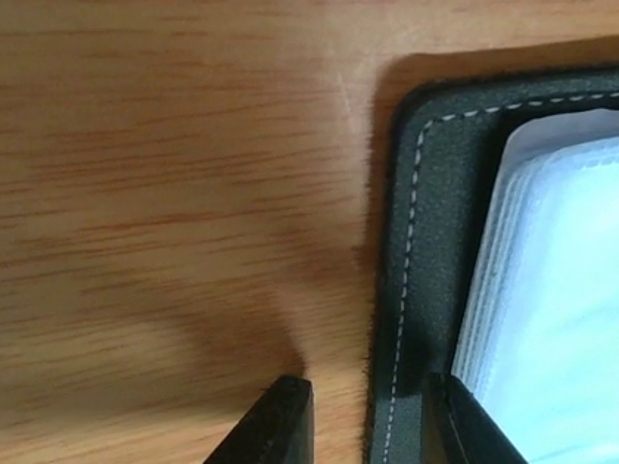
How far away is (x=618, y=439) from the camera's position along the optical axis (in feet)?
0.395

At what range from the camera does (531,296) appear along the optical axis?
8.1 centimetres

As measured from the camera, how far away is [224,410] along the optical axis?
9.7 centimetres

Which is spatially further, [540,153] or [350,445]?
[350,445]

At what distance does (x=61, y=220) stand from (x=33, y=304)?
0.52 inches

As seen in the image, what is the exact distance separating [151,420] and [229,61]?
60 millimetres

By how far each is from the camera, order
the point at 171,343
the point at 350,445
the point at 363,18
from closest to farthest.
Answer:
1. the point at 363,18
2. the point at 171,343
3. the point at 350,445

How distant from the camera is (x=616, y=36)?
0.069 metres

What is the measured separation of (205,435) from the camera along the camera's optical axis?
100 mm

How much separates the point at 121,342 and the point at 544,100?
6.4cm

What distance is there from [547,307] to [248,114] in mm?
52

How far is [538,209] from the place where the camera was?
0.070m

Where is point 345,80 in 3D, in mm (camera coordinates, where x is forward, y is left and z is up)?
(64, -4, 17)

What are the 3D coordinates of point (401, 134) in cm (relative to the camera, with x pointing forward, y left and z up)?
(6.6, -1.1, 1.1)

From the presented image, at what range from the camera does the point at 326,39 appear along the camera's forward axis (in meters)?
0.060

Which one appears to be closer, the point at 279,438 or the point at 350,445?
the point at 279,438

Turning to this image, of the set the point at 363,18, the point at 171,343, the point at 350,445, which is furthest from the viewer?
the point at 350,445

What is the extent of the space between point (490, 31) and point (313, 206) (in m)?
0.030

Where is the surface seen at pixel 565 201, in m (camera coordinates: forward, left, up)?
(0.070, -0.032, 0.004)

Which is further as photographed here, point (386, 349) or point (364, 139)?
point (386, 349)

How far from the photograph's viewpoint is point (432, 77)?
6.7 cm

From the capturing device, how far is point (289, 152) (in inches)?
2.70
